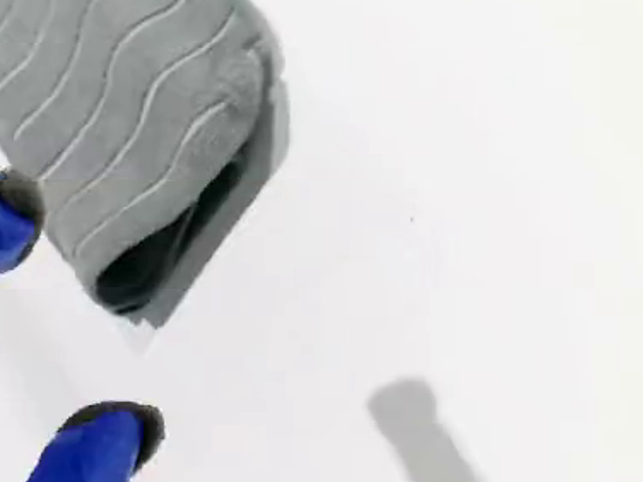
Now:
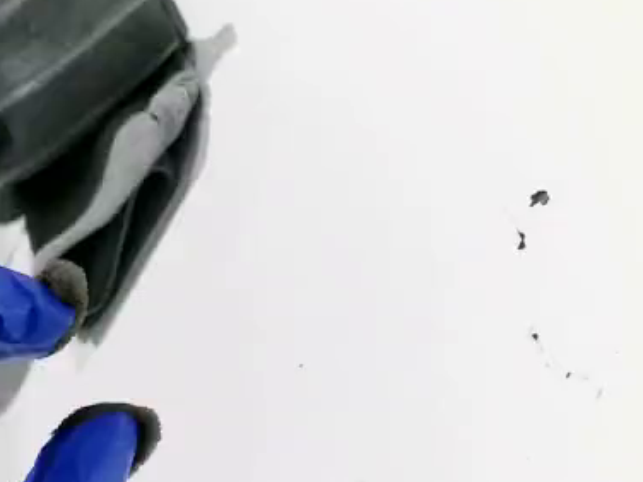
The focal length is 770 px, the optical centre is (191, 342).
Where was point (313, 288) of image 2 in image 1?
[397, 143]
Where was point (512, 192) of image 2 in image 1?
[617, 40]
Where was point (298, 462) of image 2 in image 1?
[422, 309]
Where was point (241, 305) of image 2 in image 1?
[306, 165]
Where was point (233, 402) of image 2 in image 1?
[325, 261]
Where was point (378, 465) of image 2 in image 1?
[517, 304]
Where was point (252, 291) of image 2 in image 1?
[317, 150]
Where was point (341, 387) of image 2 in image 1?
[456, 237]
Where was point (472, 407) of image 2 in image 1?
[610, 244]
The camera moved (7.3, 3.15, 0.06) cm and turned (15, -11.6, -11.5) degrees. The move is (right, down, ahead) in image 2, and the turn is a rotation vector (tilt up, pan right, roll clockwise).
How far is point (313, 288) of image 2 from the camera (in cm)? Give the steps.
Match in image 1: (397, 143)
Lens distortion: small
Corrected for the turn = (397, 143) rotated by (-15, 11.6, 11.5) degrees = (586, 404)
Parallax in x = 586 - 313 = 273 px
Pixels from centre = 586 - 191 = 395 px
Depth = (focal length * move right - pixels from centre * move ahead) / parallax = (770 * 7.3 - 395 * 0.06) / 273 = (5621 - 23.7) / 273 = 5597.3 / 273 = 20.5 cm
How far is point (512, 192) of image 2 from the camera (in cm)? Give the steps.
Match in image 1: (617, 40)
Lens distortion: small
Corrected for the turn = (617, 40) rotated by (-15, 11.6, 11.5) degrees = (856, 340)
Parallax in x = 856 - 512 = 344 px
Pixels from centre = 856 - 191 = 665 px
Depth = (focal length * move right - pixels from centre * move ahead) / parallax = (770 * 7.3 - 665 * 0.06) / 344 = (5621 - 39.9) / 344 = 5581.1 / 344 = 16.2 cm
